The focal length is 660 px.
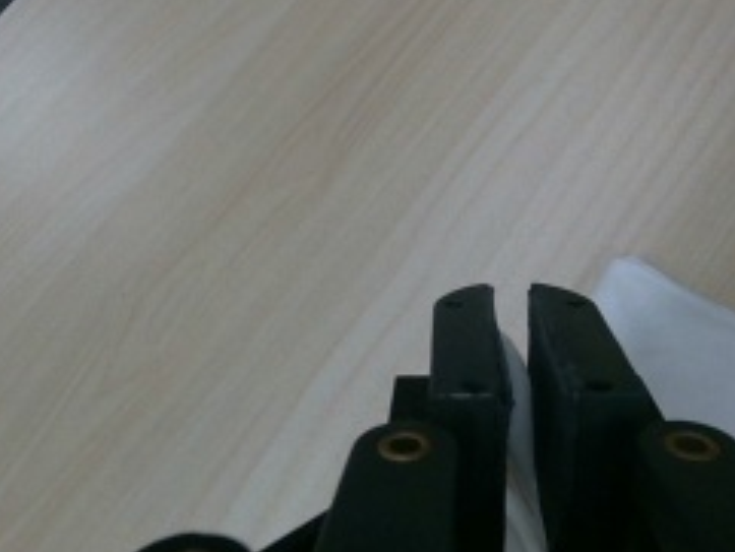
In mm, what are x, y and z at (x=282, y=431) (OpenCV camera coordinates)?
(-30, 56, 241)

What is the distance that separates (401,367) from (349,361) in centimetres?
1.9

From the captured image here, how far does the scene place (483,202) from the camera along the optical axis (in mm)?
248

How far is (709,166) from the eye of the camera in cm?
23.0

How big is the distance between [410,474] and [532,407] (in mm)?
31

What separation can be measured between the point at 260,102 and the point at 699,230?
0.596 ft

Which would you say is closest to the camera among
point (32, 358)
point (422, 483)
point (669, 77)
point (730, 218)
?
point (422, 483)

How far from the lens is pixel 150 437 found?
0.253 meters

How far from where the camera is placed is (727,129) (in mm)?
232

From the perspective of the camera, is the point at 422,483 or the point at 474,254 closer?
the point at 422,483

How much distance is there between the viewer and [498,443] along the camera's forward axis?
77 mm

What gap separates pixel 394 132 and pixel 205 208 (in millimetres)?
81

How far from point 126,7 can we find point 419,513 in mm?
315

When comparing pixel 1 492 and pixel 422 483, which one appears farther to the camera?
pixel 1 492

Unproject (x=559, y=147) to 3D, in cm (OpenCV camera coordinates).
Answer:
(7.3, -4.9, 24.6)

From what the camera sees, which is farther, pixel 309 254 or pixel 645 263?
pixel 309 254

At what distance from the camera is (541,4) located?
10.49 inches

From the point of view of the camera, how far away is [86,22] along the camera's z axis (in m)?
0.321

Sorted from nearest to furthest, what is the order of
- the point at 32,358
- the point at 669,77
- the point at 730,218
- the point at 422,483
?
the point at 422,483 → the point at 730,218 → the point at 669,77 → the point at 32,358

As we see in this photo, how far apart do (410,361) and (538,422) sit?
0.489 feet

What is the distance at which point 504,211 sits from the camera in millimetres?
244

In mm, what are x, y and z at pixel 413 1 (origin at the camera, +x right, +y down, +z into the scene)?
(20, -116, 282)

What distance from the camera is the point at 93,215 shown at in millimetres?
289
